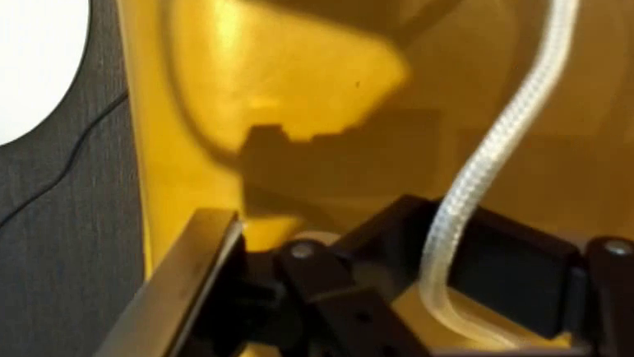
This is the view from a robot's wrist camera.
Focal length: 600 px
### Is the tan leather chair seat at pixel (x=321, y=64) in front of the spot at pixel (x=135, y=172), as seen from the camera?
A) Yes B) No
A) Yes

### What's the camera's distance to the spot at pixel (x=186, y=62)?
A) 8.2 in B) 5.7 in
A) 8.2 in

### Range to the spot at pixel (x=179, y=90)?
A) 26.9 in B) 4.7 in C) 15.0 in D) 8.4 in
D) 8.4 in

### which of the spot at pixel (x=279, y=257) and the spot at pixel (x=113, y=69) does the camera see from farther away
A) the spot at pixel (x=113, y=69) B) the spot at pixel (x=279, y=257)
A) the spot at pixel (x=113, y=69)

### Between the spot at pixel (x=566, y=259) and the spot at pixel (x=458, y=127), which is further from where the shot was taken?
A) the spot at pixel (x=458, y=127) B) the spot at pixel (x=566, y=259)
A) the spot at pixel (x=458, y=127)

